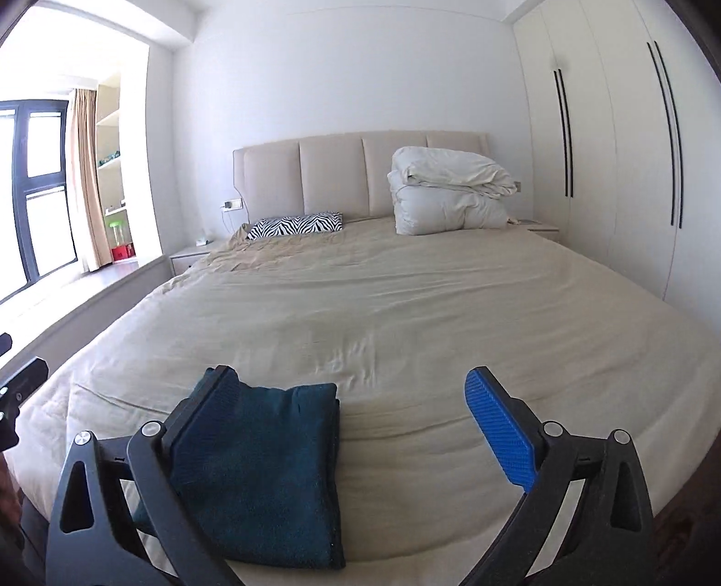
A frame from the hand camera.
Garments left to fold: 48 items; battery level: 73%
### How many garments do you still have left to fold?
You have 48 garments left to fold.

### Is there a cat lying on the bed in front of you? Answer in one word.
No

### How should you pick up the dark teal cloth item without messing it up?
Grip all layers together, lift gently

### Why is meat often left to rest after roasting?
To keep its juices in

### Depth of the folded white duvet @ (447, 196) from the viewer?
around 4.4 feet

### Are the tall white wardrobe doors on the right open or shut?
Shut

